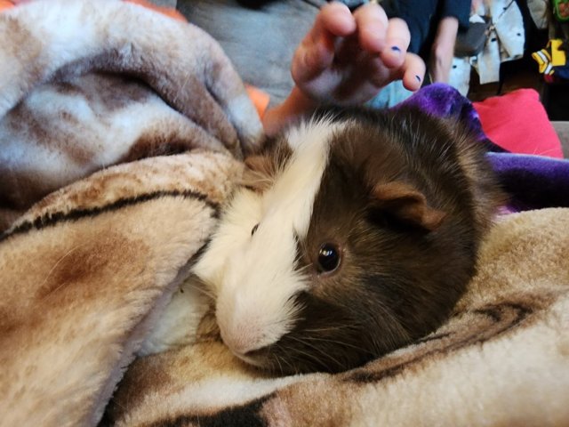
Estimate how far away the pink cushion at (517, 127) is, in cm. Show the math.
Opposite edges: (473, 103), (563, 157)
Real size ~ 12.9 cm
Apparent size = sqrt((563 - 473)**2 + (157 - 103)**2) = 105 px
Focal length ~ 460 px
Distance from the camera = focal length * real size / apparent size = 460 * 12.9 / 105 = 56.5 cm
